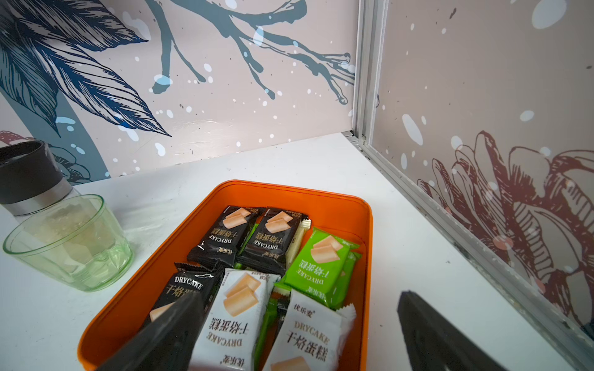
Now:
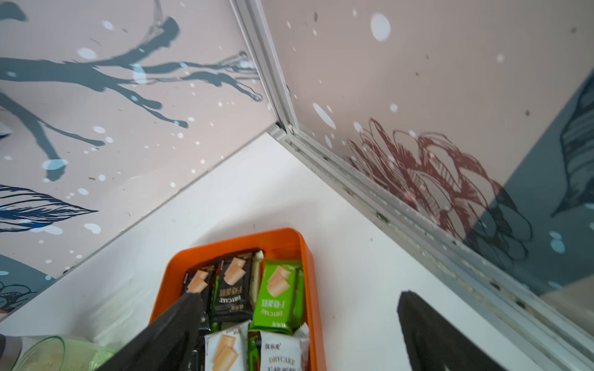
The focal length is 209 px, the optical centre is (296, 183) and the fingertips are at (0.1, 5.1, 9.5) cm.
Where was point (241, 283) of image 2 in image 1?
[282, 235]
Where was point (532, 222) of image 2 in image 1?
out of view
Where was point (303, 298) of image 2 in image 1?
[350, 283]
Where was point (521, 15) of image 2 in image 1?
out of view
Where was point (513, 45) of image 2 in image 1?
out of view
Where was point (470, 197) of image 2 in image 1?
out of view
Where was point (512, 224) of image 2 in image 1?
out of view
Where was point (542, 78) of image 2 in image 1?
out of view
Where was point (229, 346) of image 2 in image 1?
[251, 288]
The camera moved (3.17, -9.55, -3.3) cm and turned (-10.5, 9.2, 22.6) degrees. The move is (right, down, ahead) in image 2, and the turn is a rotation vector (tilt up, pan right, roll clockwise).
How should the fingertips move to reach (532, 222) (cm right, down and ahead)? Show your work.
Same point in image 1: out of view, so can't triangulate
Depth by eye ≈ 19.8 cm
Right of the camera ≈ 22.5 cm
Down from the camera ≈ 3.4 cm
From the fingertips = (right, down, depth) - fingertips = (22.5, 3.4, 19.8) - (0.1, 5.1, 9.5) = (22.4, -1.7, 10.3) cm
Is that point where the fingertips would close? no
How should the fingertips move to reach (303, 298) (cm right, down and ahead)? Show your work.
Same point in image 1: (350, 283)
Lens distortion: small
With the camera's turn undone = (350, 283) rotated by (10.5, -9.2, -22.6) degrees = (338, 218)
Shift in y = 218 - 298 = -80 px
Pixels from centre = 218 - 183 = 35 px
Depth = (focal length × move down - pixels from centre × move ahead) / shift = (209 × (-9.55) - 35 × (-3.3)) / (-80) = (-1995.95 - (-115.5)) / (-80) = -1880.45 / (-80) = 23.5 cm
Right of the camera ≈ 0.8 cm
Down from the camera ≈ 12.1 cm
From the fingertips = (right, down, depth) - fingertips = (0.8, 12.1, 23.5) - (0.1, 5.1, 9.5) = (0.7, 7.0, 14.0) cm
Is that point where the fingertips would close? no
